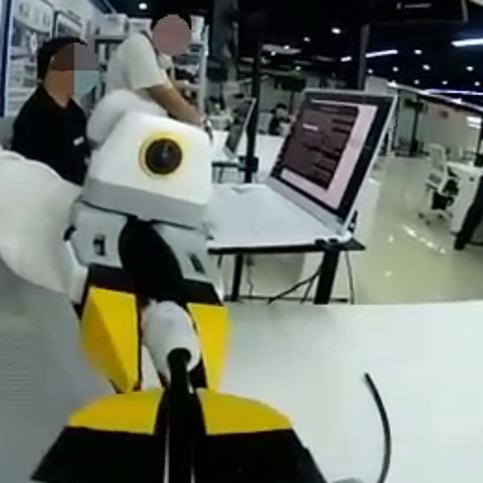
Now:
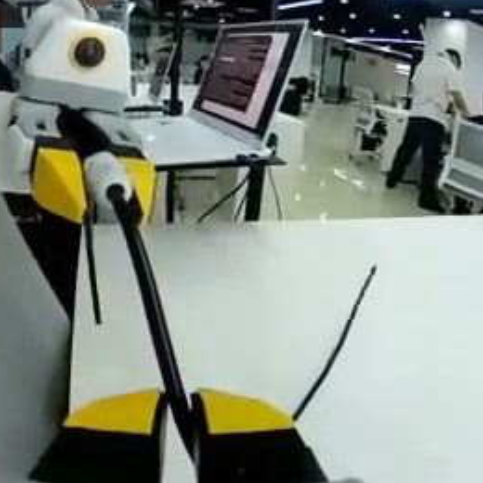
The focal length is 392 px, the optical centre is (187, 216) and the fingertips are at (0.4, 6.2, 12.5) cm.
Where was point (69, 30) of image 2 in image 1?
[141, 128]
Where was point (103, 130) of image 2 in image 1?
[173, 253]
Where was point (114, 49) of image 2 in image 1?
[192, 154]
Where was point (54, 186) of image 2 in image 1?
[101, 344]
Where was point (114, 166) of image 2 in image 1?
[180, 321]
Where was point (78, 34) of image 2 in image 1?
[152, 134]
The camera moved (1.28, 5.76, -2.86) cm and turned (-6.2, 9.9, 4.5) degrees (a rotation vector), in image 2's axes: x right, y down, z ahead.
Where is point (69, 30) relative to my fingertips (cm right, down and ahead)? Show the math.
Same point in image 1: (141, 128)
Lens distortion: too large to triangulate
Depth ≈ 24.9 cm
Right of the camera ≈ -8.4 cm
Down from the camera ≈ -13.4 cm
From the fingertips = (right, down, depth) - fingertips = (-8.4, -13.4, 24.9) - (0.4, 6.2, 12.5) = (-8.8, -19.6, 12.4) cm
Between the fingers? no
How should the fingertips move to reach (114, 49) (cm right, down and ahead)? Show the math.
Same point in image 1: (192, 154)
Lens distortion: too large to triangulate
Depth ≈ 26.4 cm
Right of the camera ≈ -5.3 cm
Down from the camera ≈ -12.3 cm
From the fingertips = (right, down, depth) - fingertips = (-5.3, -12.3, 26.4) - (0.4, 6.2, 12.5) = (-5.7, -18.5, 13.9) cm
Between the fingers? no
